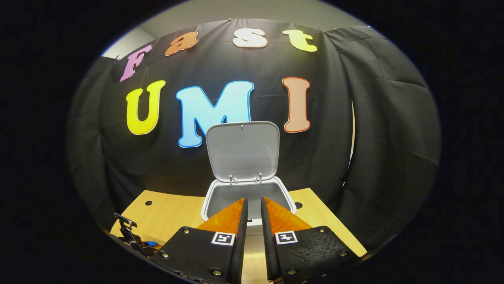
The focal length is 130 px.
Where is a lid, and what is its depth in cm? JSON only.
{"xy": [242, 142], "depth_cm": 31.9}
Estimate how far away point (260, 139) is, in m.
0.318
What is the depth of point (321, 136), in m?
0.600
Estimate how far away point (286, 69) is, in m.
0.478
